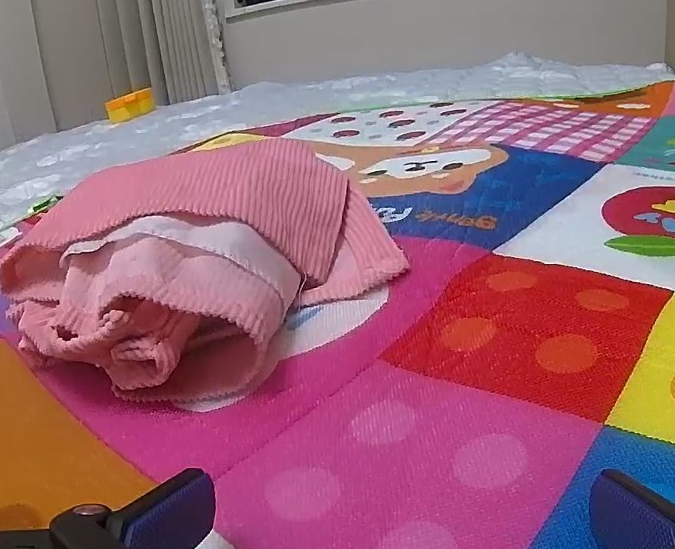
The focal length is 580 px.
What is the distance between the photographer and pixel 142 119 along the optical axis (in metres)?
1.208

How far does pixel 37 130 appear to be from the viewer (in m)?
1.859

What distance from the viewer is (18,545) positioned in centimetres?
7.4

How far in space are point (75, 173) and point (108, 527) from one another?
2.749ft

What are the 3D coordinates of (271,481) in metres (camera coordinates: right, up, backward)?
(-0.022, -0.065, -0.175)

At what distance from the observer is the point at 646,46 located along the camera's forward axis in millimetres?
1671

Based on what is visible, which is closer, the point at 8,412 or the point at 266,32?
the point at 8,412

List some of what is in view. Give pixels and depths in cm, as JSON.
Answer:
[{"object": "play mat", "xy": [549, 372], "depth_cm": 19.4}]

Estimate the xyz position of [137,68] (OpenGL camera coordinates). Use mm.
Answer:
(-851, 877, -2232)

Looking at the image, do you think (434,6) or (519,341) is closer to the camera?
(519,341)

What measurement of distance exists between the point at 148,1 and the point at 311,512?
2407mm

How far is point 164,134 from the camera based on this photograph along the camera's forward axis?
930 mm

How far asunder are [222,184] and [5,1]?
78.95 inches

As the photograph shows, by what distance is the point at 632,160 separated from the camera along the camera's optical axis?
1.349ft

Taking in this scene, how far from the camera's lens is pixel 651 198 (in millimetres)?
331

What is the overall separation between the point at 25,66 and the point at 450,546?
7.149ft

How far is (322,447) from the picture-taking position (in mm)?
185

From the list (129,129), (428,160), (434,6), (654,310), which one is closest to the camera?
(654,310)
